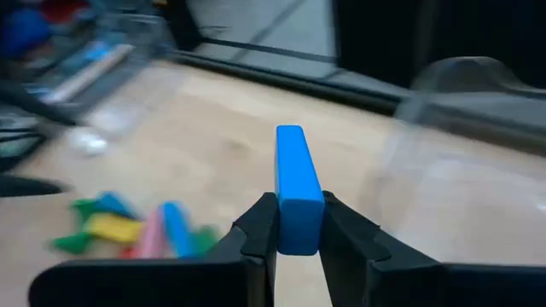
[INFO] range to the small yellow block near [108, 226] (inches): 12.8
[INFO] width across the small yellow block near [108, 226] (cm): 2.8
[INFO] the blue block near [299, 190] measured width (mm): 16
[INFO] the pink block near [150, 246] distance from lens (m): 0.299
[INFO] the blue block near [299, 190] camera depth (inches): 3.7
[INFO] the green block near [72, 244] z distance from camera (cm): 31.9
